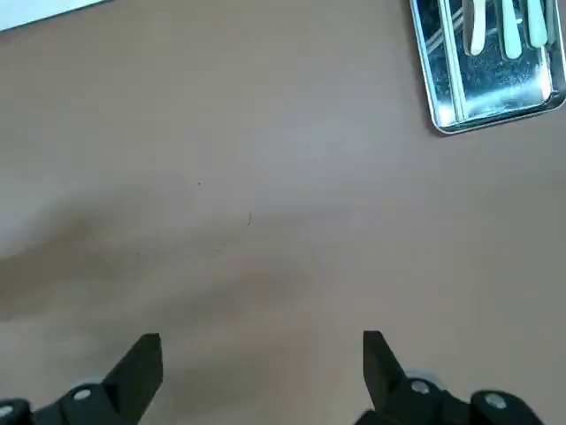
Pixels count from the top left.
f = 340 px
I'd like the distance from the camera to the point at (238,244). (Unit: centimeters) Tell me briefly.
Answer: The point at (238,244) sits about 53.8 cm away.
I'd like the distance from the camera to the point at (136,39). (Unit: centimeters) Tell me briefly.
Answer: The point at (136,39) sits about 50.9 cm away.
I'd like the distance from the camera to the point at (483,142). (Unit: centimeters) Tell me briefly.
Answer: The point at (483,142) sits about 51.3 cm away.
I'd like the distance from the camera to the point at (416,137). (Unit: centimeters) Tell me briefly.
Answer: The point at (416,137) sits about 51.4 cm away.
